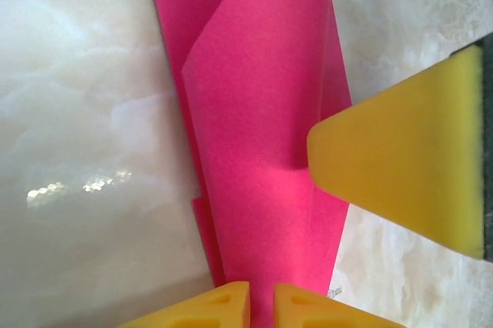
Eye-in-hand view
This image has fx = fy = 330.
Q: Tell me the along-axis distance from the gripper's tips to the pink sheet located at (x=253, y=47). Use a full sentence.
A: The gripper's remaining advance to be level with the pink sheet located at (x=253, y=47) is 0.05 metres.
